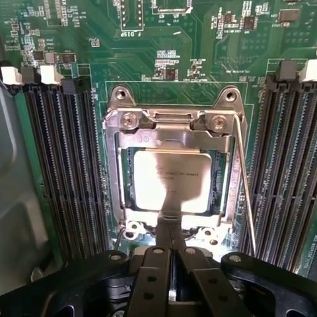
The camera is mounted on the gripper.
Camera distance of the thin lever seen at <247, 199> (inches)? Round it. 6 inches
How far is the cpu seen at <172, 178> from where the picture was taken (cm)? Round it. 15 centimeters
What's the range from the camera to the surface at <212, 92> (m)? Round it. 0.13 meters
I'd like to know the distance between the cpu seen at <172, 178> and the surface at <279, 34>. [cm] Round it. 9 centimeters
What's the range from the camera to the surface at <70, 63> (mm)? 134 millimeters
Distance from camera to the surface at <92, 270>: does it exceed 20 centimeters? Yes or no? no
